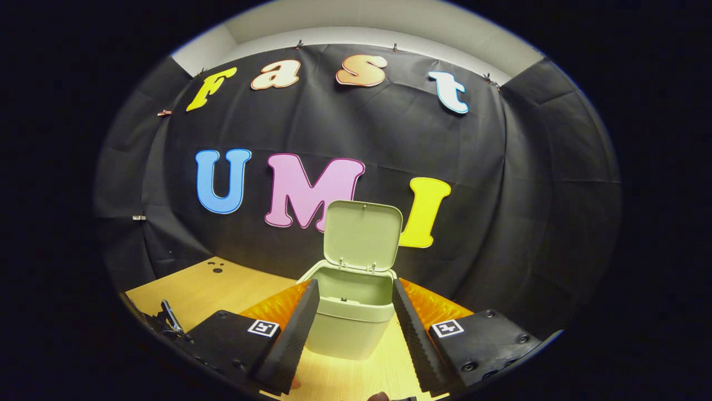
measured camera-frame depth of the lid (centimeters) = 42
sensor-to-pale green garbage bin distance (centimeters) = 44
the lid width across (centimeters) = 19
